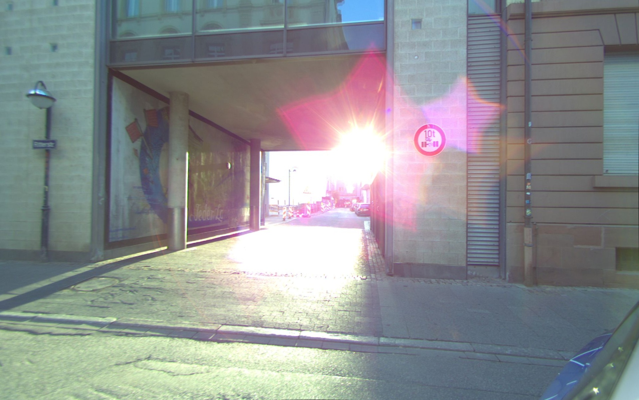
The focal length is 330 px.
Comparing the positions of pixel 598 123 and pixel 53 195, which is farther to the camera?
pixel 53 195

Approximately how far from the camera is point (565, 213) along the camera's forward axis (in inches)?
226

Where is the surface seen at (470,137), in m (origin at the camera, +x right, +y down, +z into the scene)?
(2.92, -1.06, 6.21)

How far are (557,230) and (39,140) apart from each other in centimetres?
1041

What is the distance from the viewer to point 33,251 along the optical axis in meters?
7.34

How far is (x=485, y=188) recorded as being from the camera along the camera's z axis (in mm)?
6158

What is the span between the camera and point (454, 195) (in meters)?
6.02

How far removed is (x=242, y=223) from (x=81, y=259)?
8702 millimetres

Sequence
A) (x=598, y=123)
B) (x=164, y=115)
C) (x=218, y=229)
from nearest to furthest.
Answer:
(x=598, y=123) → (x=164, y=115) → (x=218, y=229)

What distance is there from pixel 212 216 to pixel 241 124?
3.65 m

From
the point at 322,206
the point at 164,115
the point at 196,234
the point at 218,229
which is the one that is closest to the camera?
the point at 164,115

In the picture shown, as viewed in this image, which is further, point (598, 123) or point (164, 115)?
point (164, 115)

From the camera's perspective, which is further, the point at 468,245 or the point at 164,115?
the point at 164,115

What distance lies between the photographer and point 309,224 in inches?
822

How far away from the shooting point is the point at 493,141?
242 inches

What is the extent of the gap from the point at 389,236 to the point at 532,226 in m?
2.38

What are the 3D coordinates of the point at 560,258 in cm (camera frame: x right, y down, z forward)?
(421, 103, 568)

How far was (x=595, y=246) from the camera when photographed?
558cm

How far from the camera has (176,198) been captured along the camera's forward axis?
905 cm

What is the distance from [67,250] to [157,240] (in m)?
2.25

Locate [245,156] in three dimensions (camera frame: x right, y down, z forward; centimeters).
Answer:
(-340, -184, 1602)

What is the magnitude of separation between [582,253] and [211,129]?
1141cm

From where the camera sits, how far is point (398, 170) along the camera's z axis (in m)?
6.20
